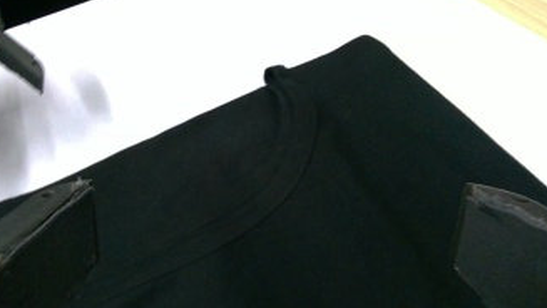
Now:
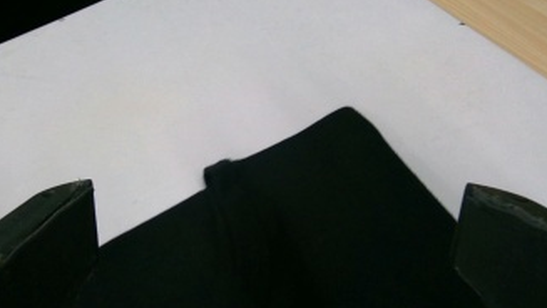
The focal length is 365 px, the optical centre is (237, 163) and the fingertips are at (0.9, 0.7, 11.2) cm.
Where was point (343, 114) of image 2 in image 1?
[364, 41]
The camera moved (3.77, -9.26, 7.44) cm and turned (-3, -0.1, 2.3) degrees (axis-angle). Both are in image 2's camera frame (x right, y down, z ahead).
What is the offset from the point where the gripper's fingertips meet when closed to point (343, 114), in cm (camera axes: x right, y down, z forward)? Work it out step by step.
Same point in image 1: (364, 41)
Lens distortion: small
With the camera's turn undone = (364, 41) rotated by (3, 0.1, -2.3) degrees = (362, 14)
Parallax in y = 14 - 114 = -100 px
Pixels from centre = 14 - 163 = -149 px
Depth = (focal length * move down - pixels from centre * move ahead) / parallax = (365 * (-9.26) - (-149) * 7.44) / (-100) = (-3379.9 - (-1108.56)) / (-100) = -2271.34 / (-100) = 22.7 cm
Right of the camera = (x - centre x) * depth / focal length = (343 - 237) * 22.7 / 365 = 6.6 cm
Down from the camera = (y - centre y) * depth / focal length = (114 - 163) * 22.7 / 365 = -3.0 cm
Offset = (right, down, depth) - fingertips = (6.6, -3.0, 22.7) - (0.9, 0.7, 11.2) = (5.7, -3.7, 11.5) cm
Between the fingers? no
